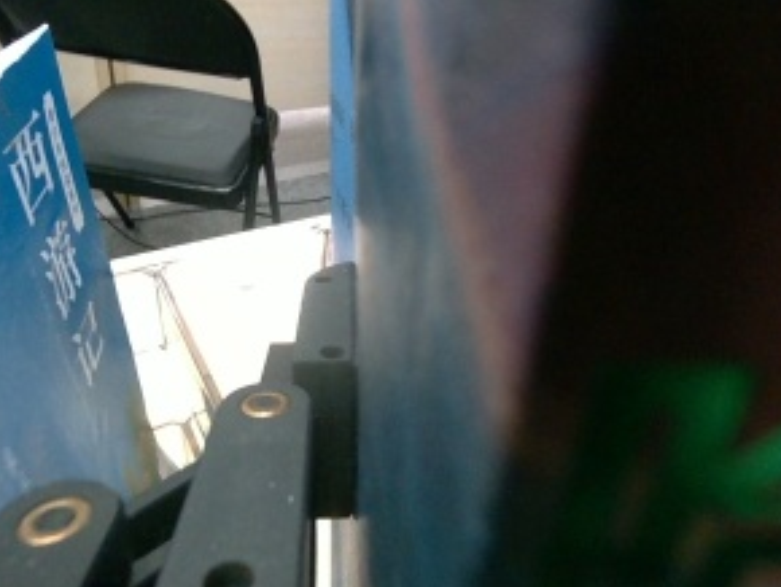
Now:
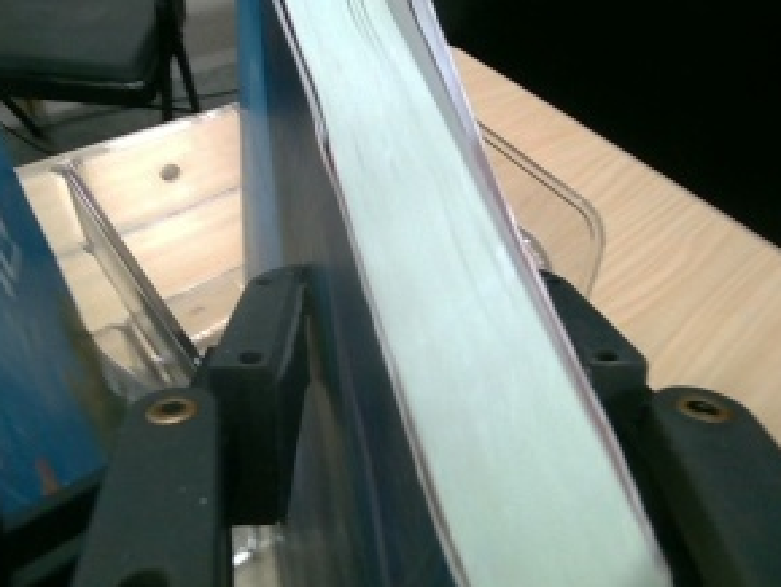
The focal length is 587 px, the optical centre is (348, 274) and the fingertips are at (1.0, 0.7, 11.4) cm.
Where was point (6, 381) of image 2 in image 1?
[76, 467]
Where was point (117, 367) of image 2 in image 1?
[170, 463]
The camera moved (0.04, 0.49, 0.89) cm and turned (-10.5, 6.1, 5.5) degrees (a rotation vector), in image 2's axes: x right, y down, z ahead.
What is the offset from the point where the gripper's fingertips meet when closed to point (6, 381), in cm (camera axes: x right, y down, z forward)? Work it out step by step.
Same point in image 1: (76, 467)
Lens distortion: small
Corrected for the turn = (76, 467) rotated by (10.5, -6.1, -5.5) degrees = (26, 388)
Parallax in x = 26 − 6 = 20 px
Pixels from centre = 26 − 348 = -322 px
Depth = (focal length × move right − pixels from centre × move ahead) ÷ parallax = (587 × 0.04 − (-322) × 0.89) ÷ 20 = (23.48 − (-286.58)) ÷ 20 = 310.06 ÷ 20 = 15.5 cm
Right of the camera = (x − centre x) × depth ÷ focal length = (6 − 348) × 15.5 ÷ 587 = -9.0 cm
Down from the camera = (y − centre y) × depth ÷ focal length = (381 − 274) × 15.5 ÷ 587 = 2.8 cm
Offset = (right, down, depth) − fingertips = (-9.0, 2.8, 15.5) − (1.0, 0.7, 11.4) = (-10.0, 2.1, 4.1) cm
Between the fingers? no
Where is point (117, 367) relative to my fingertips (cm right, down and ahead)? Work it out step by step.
Same point in image 1: (170, 463)
Lens distortion: small
Corrected for the turn = (170, 463) rotated by (10.5, -6.1, -5.5) degrees = (123, 373)
Parallax in x = 123 − 117 = 6 px, too small to triangulate
Estimated depth ≈ 29.8 cm
Right of the camera = (x − centre x) × depth ÷ focal length = (117 − 348) × 29.8 ÷ 587 = -11.7 cm
Down from the camera = (y − centre y) × depth ÷ focal length = (367 − 274) × 29.8 ÷ 587 = 4.7 cm
Offset = (right, down, depth) − fingertips = (-11.7, 4.7, 29.8) − (1.0, 0.7, 11.4) = (-12.7, 4.0, 18.4) cm
Between the fingers? no
